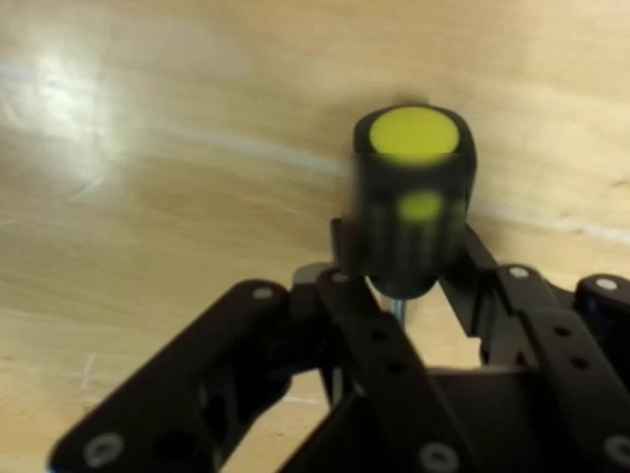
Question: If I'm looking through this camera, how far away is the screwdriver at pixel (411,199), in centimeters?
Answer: 13.1 centimeters

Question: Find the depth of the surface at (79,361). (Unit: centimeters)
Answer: 24.3 centimeters

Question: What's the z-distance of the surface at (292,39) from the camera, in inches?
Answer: 5.6 inches

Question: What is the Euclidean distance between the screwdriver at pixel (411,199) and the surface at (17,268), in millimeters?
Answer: 170 millimeters

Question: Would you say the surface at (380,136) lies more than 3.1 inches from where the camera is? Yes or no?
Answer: yes

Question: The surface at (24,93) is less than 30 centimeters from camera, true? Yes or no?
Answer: yes

